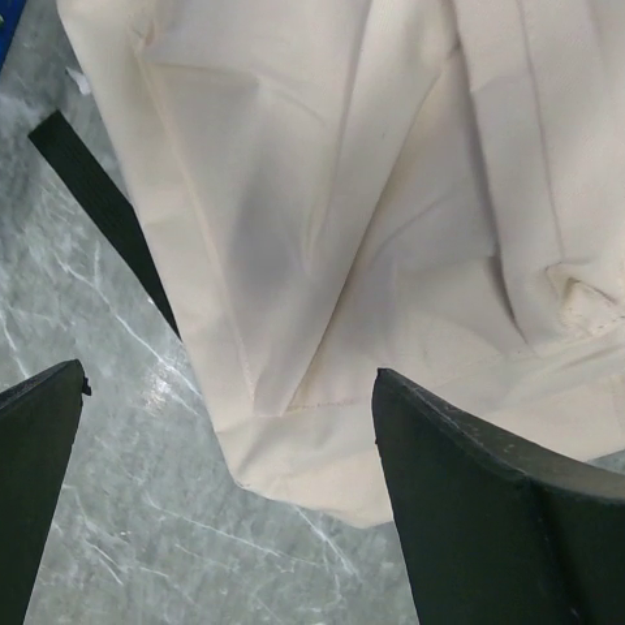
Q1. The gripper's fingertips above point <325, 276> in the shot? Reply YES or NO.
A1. NO.

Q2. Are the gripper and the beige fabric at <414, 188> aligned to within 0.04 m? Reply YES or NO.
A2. NO.

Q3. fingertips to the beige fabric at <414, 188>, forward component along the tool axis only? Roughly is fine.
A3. 0.08 m.

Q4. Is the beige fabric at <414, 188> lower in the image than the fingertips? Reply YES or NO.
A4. NO.

